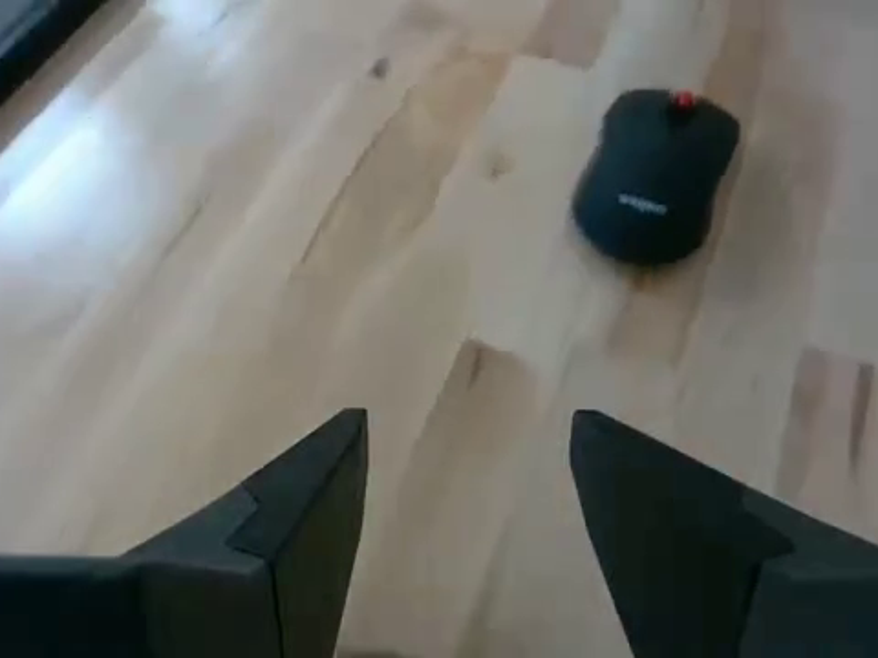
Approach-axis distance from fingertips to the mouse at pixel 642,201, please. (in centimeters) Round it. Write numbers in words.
Sixteen centimetres.

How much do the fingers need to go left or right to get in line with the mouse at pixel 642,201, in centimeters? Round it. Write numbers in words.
Right: eight centimetres.

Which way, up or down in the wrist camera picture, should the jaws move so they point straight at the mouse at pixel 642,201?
Up.

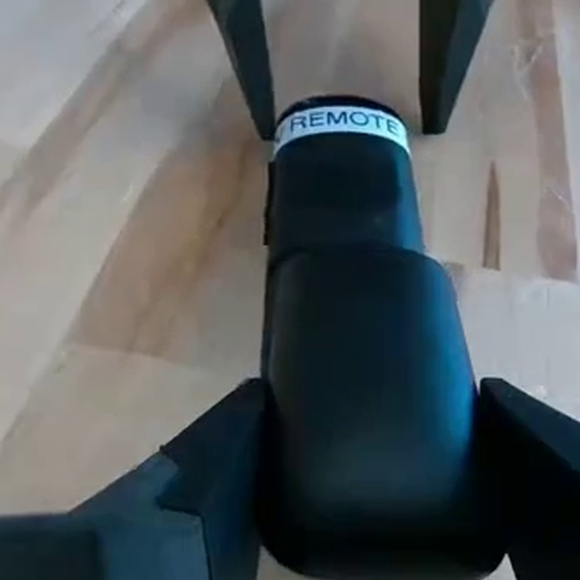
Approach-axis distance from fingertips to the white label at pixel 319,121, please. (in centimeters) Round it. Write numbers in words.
Seven centimetres.

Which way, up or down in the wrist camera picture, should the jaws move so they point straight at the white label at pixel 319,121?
Up.

